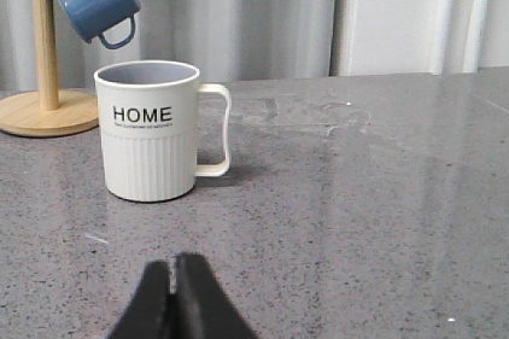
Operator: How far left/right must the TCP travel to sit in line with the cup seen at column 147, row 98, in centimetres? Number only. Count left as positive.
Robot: 1.8
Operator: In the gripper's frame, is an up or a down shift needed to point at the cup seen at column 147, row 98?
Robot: down
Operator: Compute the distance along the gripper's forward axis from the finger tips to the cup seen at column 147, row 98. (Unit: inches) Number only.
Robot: 11.6
